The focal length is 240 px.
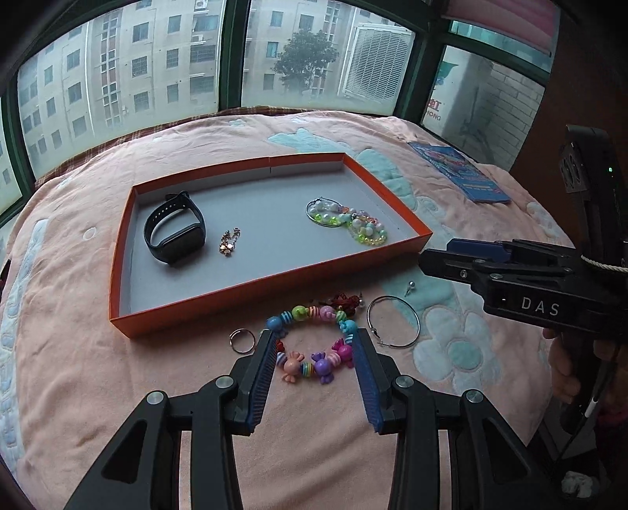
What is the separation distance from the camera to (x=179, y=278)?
0.610 feet

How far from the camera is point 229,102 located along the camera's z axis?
448 mm

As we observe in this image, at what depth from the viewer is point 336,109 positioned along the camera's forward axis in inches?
24.58

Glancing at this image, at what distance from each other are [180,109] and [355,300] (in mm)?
593

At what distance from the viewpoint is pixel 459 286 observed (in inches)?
8.93

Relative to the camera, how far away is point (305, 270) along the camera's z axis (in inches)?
6.94

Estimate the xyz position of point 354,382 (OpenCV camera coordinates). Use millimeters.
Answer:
(27, 76, 153)

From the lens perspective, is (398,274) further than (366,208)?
No

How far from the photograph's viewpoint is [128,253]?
183mm

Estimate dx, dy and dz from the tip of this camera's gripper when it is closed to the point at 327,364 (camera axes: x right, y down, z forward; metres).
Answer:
(0.008, 0.026, 0.021)

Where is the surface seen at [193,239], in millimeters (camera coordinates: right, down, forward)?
(-109, -30, 197)

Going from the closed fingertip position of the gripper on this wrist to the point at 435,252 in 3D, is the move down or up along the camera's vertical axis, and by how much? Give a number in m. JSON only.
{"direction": "up", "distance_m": 0.048}

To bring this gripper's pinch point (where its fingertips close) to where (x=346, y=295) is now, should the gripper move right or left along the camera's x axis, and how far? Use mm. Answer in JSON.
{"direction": "right", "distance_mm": 27}

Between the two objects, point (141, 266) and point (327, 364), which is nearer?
point (327, 364)

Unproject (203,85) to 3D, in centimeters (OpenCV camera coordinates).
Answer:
(-26.3, -44.5, 39.8)

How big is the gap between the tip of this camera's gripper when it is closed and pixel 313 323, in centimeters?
4.9

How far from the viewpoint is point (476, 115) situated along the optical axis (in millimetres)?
768

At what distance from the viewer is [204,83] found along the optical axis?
394 millimetres

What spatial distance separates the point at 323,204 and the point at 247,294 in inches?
5.88

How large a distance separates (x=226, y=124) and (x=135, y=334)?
1.546 feet

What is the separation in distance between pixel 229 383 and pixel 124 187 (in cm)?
36.0

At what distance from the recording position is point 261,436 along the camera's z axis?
0.401ft

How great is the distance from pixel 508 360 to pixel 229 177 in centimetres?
38.2

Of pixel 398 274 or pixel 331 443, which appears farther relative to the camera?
pixel 398 274

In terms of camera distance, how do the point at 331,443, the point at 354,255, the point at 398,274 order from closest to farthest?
the point at 331,443 < the point at 354,255 < the point at 398,274

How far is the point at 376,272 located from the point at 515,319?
0.145 metres

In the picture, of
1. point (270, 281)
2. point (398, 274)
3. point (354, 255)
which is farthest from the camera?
point (398, 274)
